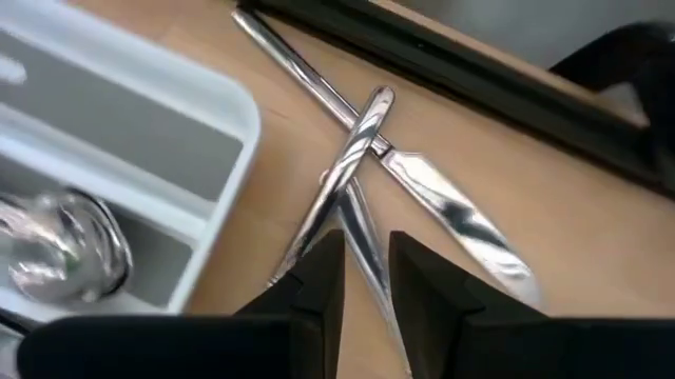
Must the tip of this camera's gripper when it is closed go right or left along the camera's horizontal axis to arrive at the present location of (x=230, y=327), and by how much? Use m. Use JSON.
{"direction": "left", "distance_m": 0.021}

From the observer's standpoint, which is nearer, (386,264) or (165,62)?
(165,62)

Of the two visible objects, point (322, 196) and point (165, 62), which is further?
point (322, 196)

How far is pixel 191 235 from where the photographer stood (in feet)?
0.542

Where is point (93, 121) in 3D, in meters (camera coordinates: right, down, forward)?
(-0.130, -0.036, 0.180)

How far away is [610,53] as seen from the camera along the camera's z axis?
176 millimetres

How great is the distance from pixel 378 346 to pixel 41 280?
0.160 meters

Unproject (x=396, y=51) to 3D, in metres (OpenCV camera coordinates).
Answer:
(0.029, -0.070, 0.173)

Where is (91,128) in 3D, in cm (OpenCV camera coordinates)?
(-13.0, -3.2, 17.9)

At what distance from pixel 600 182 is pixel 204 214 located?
8.28 inches

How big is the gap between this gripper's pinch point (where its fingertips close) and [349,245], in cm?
7.1

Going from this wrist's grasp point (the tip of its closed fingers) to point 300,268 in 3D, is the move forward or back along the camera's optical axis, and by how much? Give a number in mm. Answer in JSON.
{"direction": "back", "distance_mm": 34}

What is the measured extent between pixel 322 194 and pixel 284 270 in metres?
0.044

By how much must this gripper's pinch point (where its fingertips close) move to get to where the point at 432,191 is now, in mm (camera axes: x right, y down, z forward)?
(40, -17, 72)

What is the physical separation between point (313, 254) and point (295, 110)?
0.118 m

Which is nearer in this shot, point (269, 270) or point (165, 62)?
point (165, 62)

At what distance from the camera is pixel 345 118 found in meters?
0.183

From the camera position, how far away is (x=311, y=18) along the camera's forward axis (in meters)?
0.173

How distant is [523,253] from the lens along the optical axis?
0.597 feet

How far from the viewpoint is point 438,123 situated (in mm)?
184

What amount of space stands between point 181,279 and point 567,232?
202 millimetres

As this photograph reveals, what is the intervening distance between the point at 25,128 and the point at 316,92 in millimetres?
152

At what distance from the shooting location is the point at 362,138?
0.591 ft

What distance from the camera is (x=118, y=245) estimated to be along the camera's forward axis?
147 mm

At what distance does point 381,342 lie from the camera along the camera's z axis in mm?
179
